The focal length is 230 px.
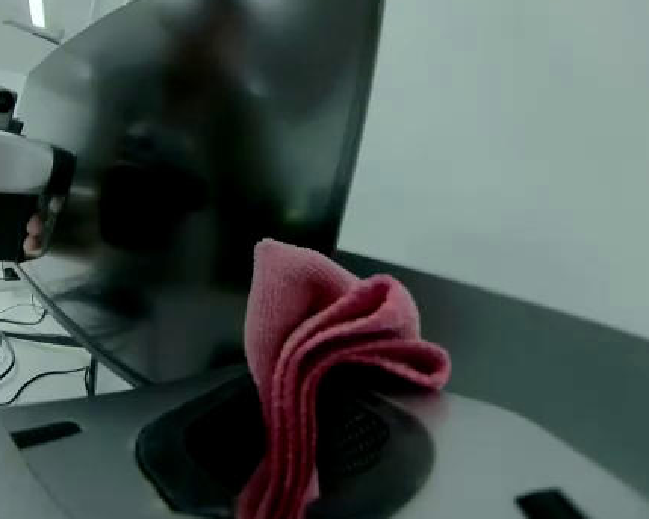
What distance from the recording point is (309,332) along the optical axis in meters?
0.093

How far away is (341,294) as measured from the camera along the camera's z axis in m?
0.099

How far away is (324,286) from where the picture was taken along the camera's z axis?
9.7 centimetres

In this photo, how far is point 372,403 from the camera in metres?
0.070

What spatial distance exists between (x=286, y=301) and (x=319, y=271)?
0.019m

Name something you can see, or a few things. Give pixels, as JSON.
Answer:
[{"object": "folded pink cloth", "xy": [332, 326]}, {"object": "dark computer monitor", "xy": [230, 129]}]

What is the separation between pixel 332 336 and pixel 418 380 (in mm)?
39

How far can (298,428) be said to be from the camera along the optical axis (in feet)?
0.266

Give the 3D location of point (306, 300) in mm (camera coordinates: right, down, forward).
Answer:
(-8, 17, 97)

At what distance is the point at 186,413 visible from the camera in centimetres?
5.4

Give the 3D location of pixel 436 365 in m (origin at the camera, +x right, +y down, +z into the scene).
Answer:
(0.048, 0.044, 0.089)

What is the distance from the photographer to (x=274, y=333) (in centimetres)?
8.9

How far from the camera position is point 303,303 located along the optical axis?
0.315 ft
